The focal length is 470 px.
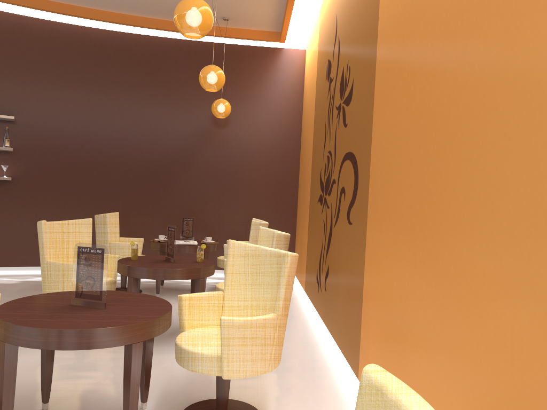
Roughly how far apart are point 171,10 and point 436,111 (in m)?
5.90

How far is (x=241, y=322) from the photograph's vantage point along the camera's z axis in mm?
2449

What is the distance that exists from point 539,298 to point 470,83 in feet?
2.84

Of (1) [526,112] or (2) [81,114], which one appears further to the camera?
(2) [81,114]

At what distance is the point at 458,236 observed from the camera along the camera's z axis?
1.82m

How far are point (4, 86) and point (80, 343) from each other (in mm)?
6104

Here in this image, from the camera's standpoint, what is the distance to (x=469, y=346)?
5.55 ft

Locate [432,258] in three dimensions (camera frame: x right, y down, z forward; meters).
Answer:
(0.69, 0.23, 2.06)

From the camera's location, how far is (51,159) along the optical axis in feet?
23.5

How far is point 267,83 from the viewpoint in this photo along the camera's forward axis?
306 inches

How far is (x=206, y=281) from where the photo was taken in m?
7.25

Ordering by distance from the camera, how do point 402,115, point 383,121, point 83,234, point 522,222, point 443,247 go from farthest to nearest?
point 83,234 → point 383,121 → point 402,115 → point 443,247 → point 522,222

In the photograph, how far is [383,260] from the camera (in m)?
2.79

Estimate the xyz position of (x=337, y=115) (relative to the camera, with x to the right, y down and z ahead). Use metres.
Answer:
(0.62, -0.87, 4.59)

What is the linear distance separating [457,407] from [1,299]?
17.2 ft

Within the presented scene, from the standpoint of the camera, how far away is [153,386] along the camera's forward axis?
3.18 meters

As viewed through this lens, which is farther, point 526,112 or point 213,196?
point 213,196

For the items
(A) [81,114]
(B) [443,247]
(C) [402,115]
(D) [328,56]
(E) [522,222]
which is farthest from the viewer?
(A) [81,114]

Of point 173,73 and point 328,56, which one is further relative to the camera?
point 173,73

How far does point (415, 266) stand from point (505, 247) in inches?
31.2

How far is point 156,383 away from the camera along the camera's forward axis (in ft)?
10.6

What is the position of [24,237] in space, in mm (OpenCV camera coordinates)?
(-3703, 488, 7039)

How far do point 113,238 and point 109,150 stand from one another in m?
1.73
